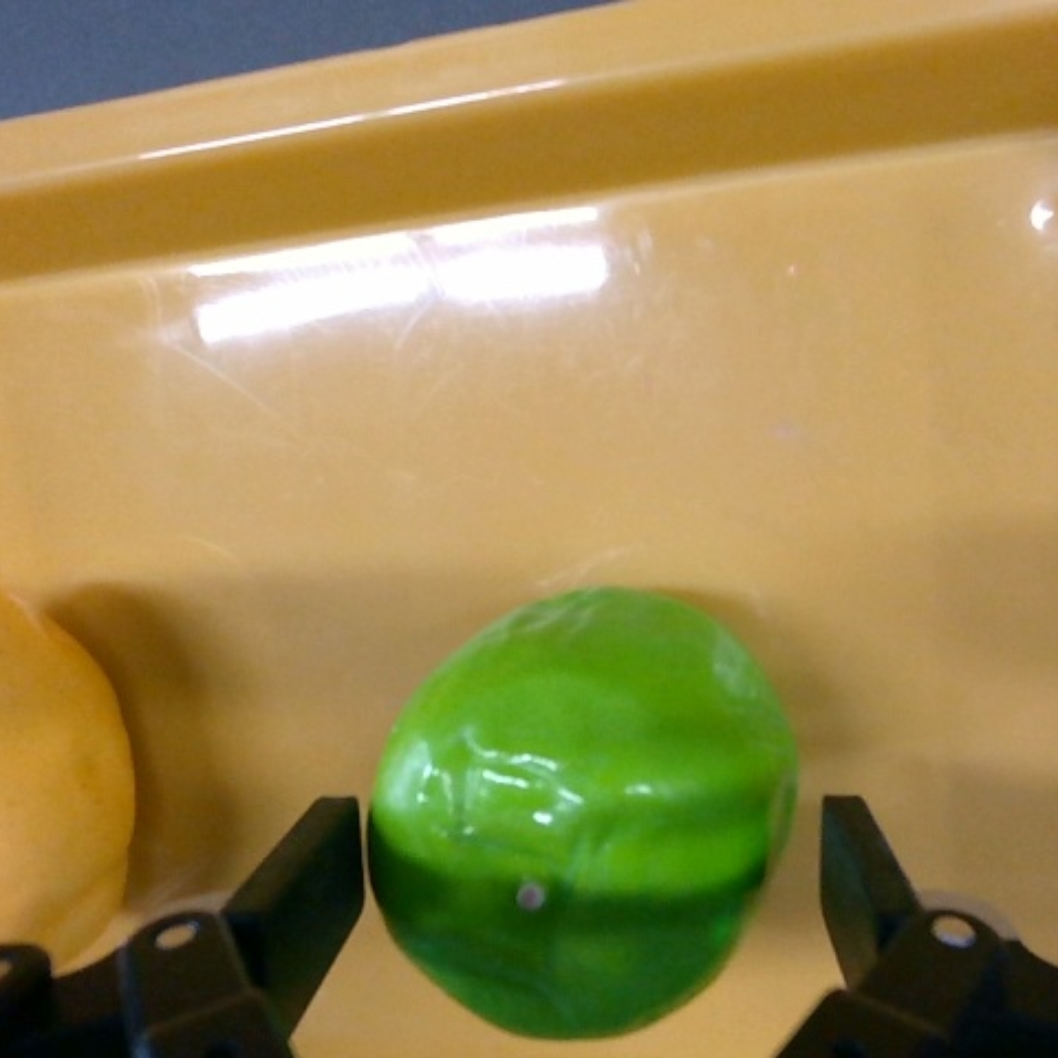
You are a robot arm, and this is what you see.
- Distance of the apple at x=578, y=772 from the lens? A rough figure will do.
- roughly 5 inches
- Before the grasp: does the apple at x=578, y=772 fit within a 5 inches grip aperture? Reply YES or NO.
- YES
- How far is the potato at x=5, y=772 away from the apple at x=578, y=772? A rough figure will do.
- roughly 5 inches
